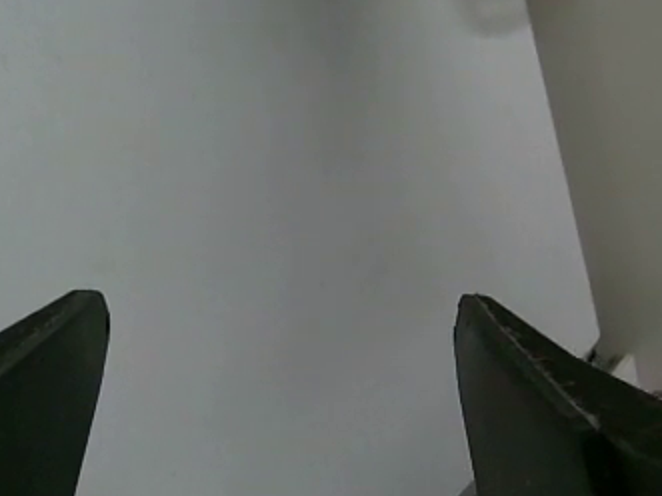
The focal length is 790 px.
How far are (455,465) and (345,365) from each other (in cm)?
13.4

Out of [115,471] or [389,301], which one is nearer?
[115,471]

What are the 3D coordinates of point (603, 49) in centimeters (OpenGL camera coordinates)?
(26.0, 19.1, -75.3)

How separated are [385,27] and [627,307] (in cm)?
45.1

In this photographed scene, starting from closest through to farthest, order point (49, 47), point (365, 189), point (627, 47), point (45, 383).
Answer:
point (45, 383)
point (49, 47)
point (365, 189)
point (627, 47)

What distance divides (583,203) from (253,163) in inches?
19.85

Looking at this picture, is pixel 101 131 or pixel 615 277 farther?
pixel 615 277

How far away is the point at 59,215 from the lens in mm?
289

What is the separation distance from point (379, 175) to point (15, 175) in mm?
244

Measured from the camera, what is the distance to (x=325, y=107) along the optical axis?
43.7 cm

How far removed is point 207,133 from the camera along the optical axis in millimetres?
358

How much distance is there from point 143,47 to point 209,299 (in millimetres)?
113

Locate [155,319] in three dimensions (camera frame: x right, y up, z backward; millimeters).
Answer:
(-72, -29, -321)

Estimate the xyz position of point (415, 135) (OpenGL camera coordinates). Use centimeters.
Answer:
(5.5, 7.4, -51.5)

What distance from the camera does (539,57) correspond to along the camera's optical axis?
0.772 m

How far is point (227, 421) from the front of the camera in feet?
1.143

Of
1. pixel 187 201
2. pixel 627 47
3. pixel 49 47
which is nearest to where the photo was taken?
pixel 49 47

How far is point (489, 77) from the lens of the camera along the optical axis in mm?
622

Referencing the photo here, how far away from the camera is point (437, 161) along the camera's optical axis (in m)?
0.535

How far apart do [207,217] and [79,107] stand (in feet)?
0.254

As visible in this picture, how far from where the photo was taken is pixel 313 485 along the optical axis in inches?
15.40

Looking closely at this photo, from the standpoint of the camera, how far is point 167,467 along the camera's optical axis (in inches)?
12.51

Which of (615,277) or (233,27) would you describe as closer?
(233,27)
